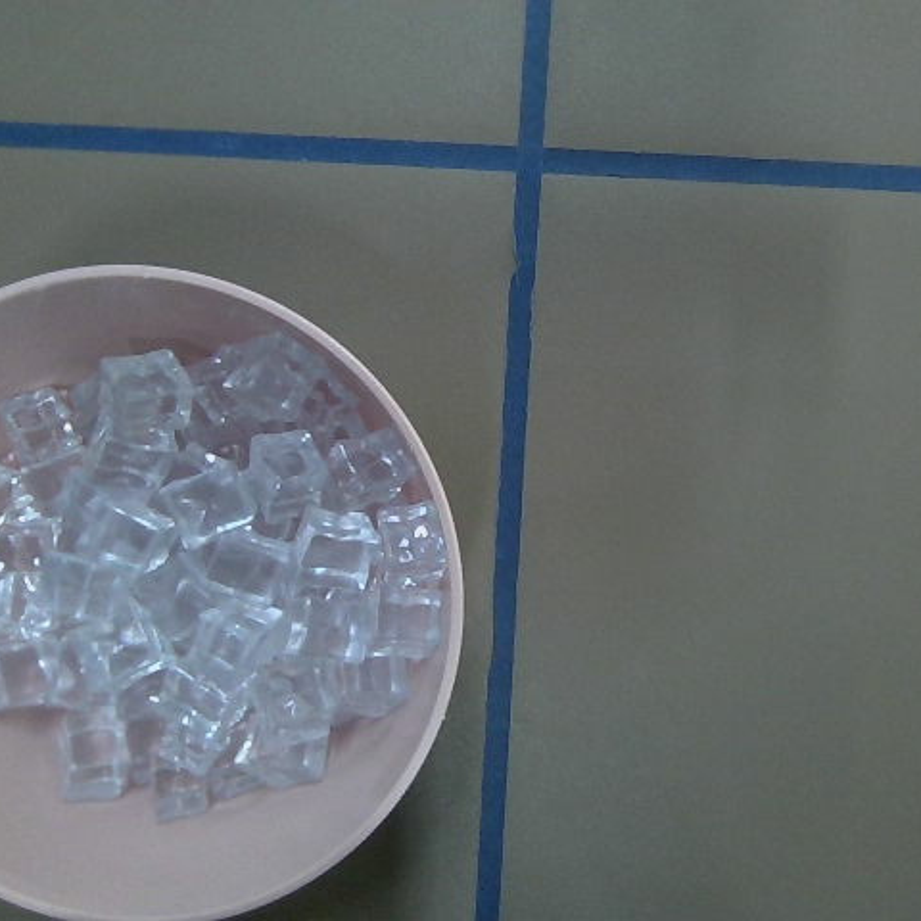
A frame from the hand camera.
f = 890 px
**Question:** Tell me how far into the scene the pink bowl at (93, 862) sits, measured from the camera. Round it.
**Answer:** It's 29 centimetres away.

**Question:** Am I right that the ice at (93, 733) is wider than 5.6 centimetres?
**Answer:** No

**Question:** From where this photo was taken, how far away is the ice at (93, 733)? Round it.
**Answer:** That's 32 centimetres.

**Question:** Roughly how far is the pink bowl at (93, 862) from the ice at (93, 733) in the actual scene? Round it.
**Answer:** I get 4 centimetres.

